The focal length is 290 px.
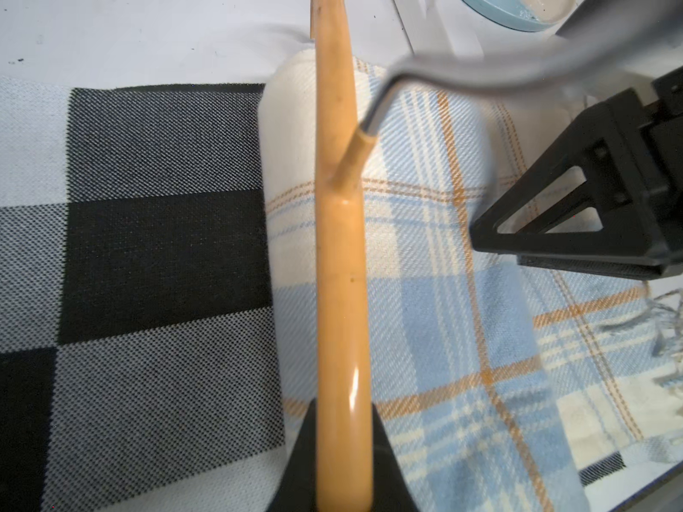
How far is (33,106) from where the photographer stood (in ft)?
0.56

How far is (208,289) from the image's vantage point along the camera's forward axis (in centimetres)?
17.1

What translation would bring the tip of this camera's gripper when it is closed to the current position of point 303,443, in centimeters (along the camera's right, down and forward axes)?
(-1.1, -0.4, -2.2)

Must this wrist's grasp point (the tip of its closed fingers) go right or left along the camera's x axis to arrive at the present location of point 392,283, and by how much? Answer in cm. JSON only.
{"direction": "right", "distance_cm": 2.4}

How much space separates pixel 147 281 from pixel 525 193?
0.21 metres

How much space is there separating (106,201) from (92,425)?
11.2 cm

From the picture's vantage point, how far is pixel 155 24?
0.22 metres

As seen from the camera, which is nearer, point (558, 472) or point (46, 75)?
point (558, 472)

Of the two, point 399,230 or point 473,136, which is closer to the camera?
point 399,230

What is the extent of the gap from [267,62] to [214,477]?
0.27m

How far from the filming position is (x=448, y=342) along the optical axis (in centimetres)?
15.1

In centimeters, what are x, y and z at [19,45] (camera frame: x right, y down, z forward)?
(-21.3, -13.1, 18.9)

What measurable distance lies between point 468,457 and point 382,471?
0.10 m

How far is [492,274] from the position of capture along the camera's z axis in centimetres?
17.6

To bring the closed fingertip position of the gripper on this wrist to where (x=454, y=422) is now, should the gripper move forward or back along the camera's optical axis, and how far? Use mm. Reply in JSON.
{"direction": "forward", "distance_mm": 44}

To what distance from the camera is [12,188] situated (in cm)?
15.8

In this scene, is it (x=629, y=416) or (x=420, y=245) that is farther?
(x=629, y=416)

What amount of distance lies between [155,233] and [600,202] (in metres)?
0.23

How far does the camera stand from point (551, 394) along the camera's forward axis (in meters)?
0.17

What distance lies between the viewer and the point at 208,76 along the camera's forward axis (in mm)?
216

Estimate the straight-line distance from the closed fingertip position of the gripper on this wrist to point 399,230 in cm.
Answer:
8.6

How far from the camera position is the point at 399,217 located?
15.0 centimetres

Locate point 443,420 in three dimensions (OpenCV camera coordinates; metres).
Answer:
(0.049, 0.073, 0.138)

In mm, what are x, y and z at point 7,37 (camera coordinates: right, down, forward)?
(-222, -136, 189)

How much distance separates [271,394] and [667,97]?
0.22 m
